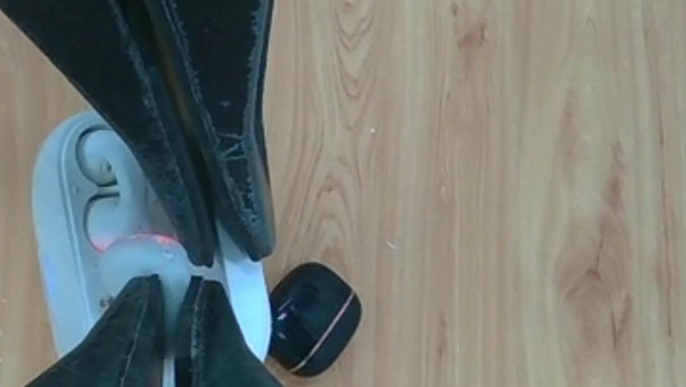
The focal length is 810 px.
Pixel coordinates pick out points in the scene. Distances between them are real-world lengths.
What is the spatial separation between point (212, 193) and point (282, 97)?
300 mm

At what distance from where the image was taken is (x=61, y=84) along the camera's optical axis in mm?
381

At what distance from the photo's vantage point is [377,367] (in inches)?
17.06

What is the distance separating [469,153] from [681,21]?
0.711 feet

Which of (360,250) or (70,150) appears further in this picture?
(360,250)

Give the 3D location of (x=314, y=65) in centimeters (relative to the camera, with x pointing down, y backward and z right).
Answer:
(-7.1, -45.4, -1.7)

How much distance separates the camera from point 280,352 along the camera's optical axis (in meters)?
0.390

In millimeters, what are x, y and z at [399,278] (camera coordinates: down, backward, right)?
(46, -451, 29)

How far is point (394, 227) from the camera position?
45.7 centimetres

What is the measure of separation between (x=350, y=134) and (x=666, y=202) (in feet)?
0.753

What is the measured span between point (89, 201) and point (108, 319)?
54mm

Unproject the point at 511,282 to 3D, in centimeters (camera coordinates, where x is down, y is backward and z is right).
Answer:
(5.1, -48.8, 9.3)

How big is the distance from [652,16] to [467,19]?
0.155 m

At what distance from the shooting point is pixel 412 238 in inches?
18.17

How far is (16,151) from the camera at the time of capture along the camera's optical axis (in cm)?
36.3

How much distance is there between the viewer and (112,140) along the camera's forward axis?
166mm

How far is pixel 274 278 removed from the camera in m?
0.415

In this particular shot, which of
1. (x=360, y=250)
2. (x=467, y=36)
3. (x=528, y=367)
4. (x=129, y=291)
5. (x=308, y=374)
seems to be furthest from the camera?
(x=467, y=36)

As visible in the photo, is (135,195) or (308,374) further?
(308,374)

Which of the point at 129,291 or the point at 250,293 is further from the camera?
the point at 250,293

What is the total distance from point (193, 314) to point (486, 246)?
0.378 metres

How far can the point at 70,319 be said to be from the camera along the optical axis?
163 mm

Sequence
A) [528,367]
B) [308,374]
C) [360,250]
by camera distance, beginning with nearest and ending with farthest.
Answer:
[308,374]
[360,250]
[528,367]
